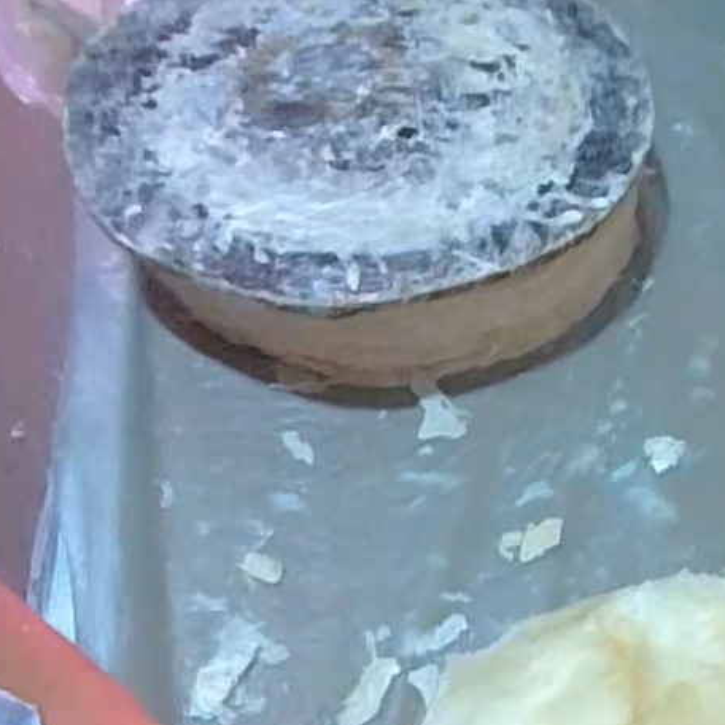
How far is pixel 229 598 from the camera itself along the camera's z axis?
0.505m

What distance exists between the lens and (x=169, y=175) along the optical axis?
568mm

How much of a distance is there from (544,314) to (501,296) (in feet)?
0.146

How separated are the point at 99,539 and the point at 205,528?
0.205 ft

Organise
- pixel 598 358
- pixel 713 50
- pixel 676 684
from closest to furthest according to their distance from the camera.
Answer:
pixel 676 684, pixel 598 358, pixel 713 50

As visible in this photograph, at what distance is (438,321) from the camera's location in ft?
1.839

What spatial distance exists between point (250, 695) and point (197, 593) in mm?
63

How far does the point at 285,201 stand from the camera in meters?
0.543

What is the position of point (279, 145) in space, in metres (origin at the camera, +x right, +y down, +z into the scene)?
(-0.056, -0.145, 0.582)

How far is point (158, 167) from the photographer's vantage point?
57.4 centimetres

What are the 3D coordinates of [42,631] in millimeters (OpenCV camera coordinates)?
(-122, 101, 352)

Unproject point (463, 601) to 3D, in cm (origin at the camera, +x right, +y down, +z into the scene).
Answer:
(5.5, 12.9, 50.0)

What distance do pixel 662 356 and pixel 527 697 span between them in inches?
9.72

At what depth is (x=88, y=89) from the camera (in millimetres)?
642

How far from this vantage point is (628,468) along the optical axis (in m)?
0.544

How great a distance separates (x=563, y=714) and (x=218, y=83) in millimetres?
461

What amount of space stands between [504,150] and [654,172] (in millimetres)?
175

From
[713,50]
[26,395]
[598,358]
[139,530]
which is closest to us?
[139,530]

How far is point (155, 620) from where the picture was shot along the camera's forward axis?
1.646ft

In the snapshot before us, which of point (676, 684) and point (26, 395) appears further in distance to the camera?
point (26, 395)

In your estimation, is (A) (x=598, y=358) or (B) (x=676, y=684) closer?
(B) (x=676, y=684)

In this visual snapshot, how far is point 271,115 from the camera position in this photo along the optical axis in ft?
1.971

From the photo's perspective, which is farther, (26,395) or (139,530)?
(26,395)
